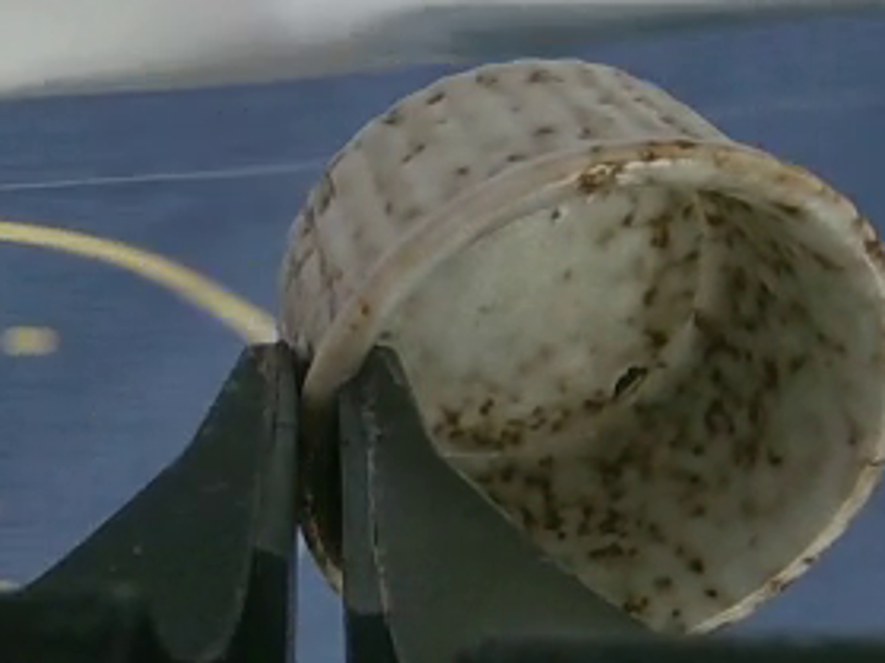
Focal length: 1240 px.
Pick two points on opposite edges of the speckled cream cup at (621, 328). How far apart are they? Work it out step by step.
Real span ≈ 7.3 cm
Edge pixels: (353, 142), (864, 496)
Apparent span = √((864 - 353)² + (496 - 142)²) = 622 px
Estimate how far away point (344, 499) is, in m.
0.096
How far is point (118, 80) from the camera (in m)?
0.262
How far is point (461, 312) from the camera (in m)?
0.159
